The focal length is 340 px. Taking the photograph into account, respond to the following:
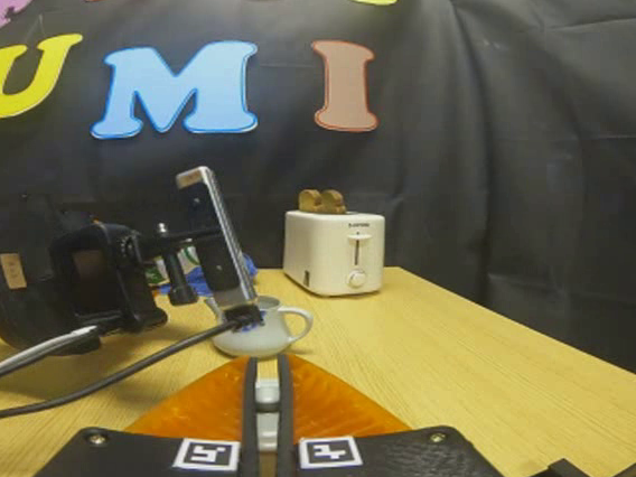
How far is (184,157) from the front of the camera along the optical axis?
0.648 m

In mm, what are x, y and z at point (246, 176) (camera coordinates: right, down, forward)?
(-146, -149, 694)

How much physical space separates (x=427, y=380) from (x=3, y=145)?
37.89 inches

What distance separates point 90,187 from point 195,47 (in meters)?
0.437

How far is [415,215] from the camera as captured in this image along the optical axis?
32.00 inches

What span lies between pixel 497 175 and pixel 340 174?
0.399 metres

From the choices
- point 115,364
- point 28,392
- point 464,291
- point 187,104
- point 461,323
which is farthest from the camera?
point 464,291

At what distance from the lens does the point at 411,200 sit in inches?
31.82

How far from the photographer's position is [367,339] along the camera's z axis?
395 millimetres

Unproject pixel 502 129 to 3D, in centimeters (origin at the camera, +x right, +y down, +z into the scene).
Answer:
(48.1, -30.1, 68.9)

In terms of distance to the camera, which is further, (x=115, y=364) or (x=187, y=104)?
(x=187, y=104)

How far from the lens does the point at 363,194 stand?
0.779 metres

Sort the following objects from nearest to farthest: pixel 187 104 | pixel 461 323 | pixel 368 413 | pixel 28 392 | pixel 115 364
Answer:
pixel 368 413
pixel 28 392
pixel 115 364
pixel 461 323
pixel 187 104

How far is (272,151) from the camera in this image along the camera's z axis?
0.702m

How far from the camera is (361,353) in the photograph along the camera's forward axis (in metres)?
0.356

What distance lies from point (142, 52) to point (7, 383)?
77.0 cm

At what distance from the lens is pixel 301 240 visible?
615 millimetres

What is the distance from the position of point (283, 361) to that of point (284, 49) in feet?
2.563

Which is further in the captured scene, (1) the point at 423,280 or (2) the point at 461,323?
(1) the point at 423,280

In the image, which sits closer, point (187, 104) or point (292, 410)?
point (292, 410)

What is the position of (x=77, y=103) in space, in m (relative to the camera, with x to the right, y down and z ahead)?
(-0.511, -0.358, 0.551)

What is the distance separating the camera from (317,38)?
69.3 cm

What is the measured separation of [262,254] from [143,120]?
0.424 m
